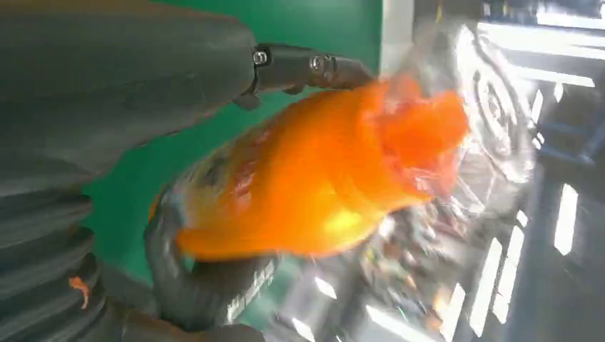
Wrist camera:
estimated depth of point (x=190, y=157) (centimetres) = 38.1
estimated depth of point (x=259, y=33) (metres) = 0.427
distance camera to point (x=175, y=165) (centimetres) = 36.5
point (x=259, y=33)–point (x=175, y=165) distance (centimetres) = 21.8
